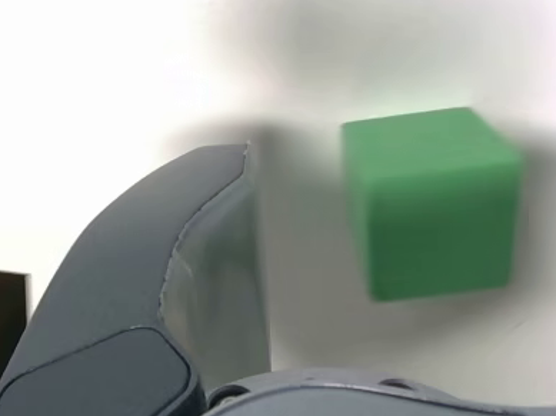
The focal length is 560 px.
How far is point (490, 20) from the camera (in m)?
0.158
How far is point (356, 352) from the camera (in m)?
0.219
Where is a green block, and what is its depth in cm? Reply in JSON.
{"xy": [433, 177], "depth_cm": 14.1}
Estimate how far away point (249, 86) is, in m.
0.168
